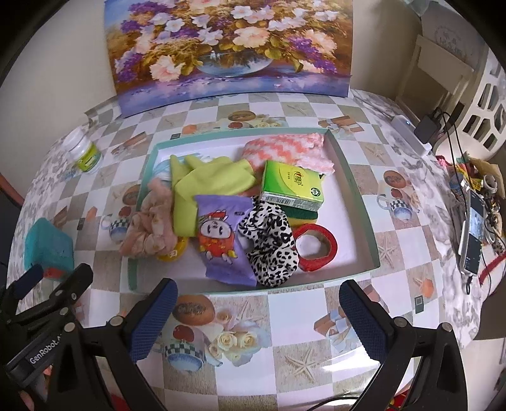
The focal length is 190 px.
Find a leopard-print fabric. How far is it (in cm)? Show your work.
Location: (273, 259)
Opposite edges: (253, 197), (283, 283)
Apparent size = √((283 - 253)² + (283 - 197)²) = 91 px
Physical size ≈ 9.7 cm
Depth = focal length · physical size / apparent size = 190 · 9.7 / 91 = 20.3 cm
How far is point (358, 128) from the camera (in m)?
0.327
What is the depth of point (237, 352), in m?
0.179
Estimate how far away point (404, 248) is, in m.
0.222
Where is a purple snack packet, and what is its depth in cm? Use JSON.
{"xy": [220, 213], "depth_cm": 17.5}
